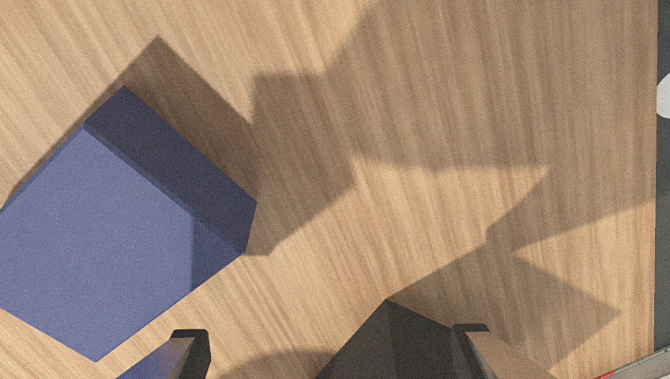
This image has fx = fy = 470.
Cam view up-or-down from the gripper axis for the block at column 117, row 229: up
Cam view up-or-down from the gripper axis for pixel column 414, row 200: up
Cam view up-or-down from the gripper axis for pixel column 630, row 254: up
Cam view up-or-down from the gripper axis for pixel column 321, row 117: up
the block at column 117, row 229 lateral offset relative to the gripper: 5cm to the left
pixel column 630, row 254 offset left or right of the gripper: 9cm to the right
